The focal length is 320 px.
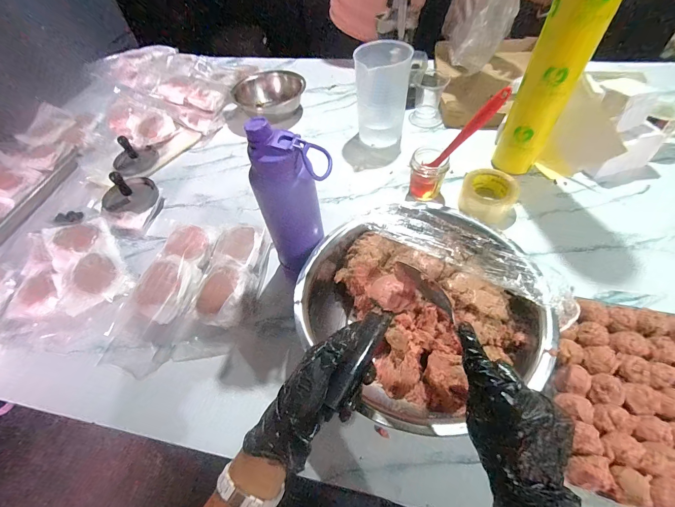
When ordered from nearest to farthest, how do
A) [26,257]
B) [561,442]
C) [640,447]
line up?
[561,442] < [640,447] < [26,257]

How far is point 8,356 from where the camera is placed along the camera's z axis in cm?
54.3

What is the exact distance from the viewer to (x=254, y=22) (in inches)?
74.37

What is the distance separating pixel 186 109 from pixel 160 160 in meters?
0.157

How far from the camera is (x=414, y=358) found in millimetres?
451

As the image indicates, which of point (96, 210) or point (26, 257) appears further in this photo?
point (96, 210)

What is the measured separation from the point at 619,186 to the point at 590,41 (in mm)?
335

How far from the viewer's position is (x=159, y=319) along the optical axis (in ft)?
1.715

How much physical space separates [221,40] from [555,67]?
1956 mm

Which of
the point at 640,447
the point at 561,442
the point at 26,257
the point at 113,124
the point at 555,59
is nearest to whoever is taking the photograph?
the point at 561,442

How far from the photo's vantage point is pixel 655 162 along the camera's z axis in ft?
2.344

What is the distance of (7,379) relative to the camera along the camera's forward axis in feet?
1.739

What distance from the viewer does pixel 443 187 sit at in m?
0.730

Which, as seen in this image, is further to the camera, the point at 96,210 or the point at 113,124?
the point at 113,124

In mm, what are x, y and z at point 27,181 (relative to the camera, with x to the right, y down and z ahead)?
(-722, -169, 741)

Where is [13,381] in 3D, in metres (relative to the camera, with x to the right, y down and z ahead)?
(-0.537, 0.211, 0.527)

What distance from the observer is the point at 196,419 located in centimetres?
47.9

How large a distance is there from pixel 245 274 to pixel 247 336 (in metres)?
0.106

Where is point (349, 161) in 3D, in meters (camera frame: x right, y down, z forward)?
(0.031, -0.229, 0.794)

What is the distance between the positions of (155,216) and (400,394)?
2.074ft

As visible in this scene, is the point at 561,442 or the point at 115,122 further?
the point at 115,122

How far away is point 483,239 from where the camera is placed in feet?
1.628

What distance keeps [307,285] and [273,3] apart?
2.088m
